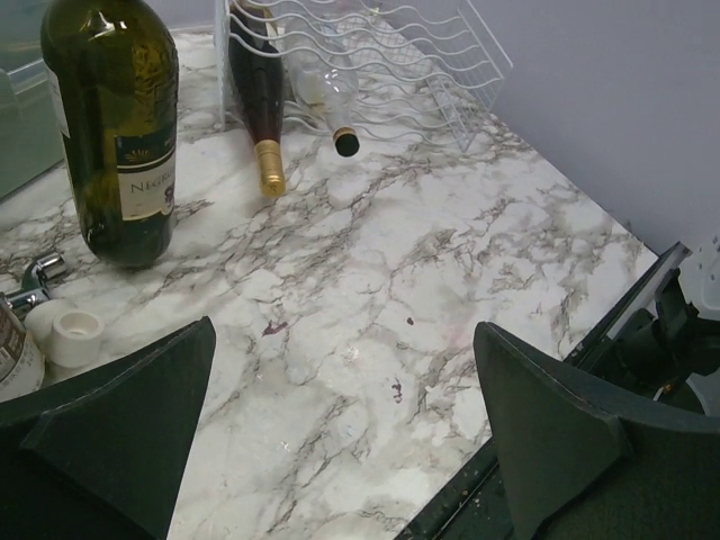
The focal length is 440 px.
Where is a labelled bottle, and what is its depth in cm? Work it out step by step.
Pixel: (326, 90)
Edge pixels: (294, 95), (356, 75)
Size in pixels = sqrt((356 - 294)^2 + (95 - 75)^2) = 65 px
Physical size ≈ 9.1 cm
Depth = focal length * physical size / size in pixels = 440 * 9.1 / 65 = 61.6 cm
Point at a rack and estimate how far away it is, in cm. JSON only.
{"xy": [431, 64], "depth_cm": 84.2}
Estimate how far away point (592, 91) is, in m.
0.713
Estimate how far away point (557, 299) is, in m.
0.570
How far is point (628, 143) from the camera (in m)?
0.708
